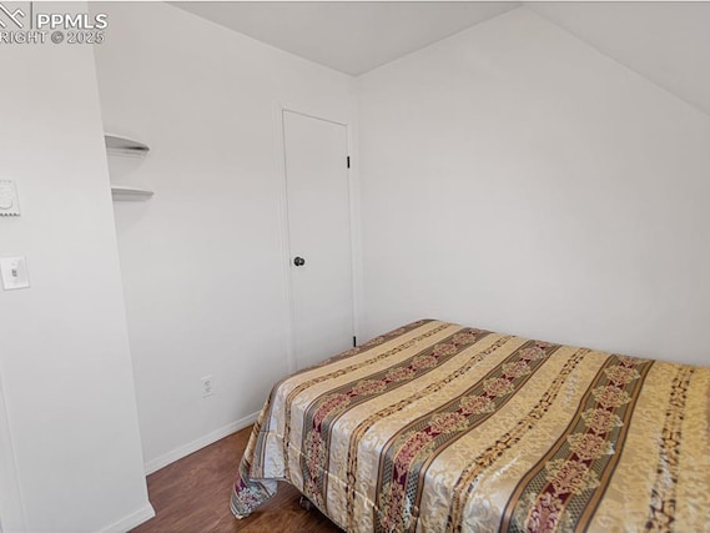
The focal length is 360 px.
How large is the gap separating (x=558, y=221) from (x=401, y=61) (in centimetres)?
158

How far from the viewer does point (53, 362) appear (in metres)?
1.37

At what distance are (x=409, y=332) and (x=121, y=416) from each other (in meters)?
1.56

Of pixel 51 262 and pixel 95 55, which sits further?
pixel 95 55

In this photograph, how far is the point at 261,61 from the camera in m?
2.34

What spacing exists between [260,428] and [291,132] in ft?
6.24

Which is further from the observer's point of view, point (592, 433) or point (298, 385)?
point (298, 385)

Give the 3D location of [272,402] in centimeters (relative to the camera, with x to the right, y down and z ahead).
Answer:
(-36, 60, 160)

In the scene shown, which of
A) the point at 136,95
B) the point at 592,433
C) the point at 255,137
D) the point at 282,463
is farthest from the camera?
the point at 255,137

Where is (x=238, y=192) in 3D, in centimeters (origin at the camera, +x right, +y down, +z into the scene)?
(-73, -47, 229)

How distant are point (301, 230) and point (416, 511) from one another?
1.95m

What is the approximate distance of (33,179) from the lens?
130 cm

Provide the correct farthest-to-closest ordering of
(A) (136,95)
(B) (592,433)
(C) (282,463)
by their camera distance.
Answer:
1. (A) (136,95)
2. (C) (282,463)
3. (B) (592,433)

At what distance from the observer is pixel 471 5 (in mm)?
2053

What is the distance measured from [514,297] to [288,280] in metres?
1.52

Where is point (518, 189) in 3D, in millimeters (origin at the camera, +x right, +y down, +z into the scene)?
(986, -467, 2206)

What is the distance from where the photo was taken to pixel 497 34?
2.18 metres

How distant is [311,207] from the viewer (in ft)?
8.91

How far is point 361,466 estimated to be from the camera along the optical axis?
1.24m

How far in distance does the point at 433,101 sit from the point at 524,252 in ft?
3.92

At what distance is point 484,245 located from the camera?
2396 millimetres

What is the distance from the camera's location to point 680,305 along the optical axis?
5.86 ft
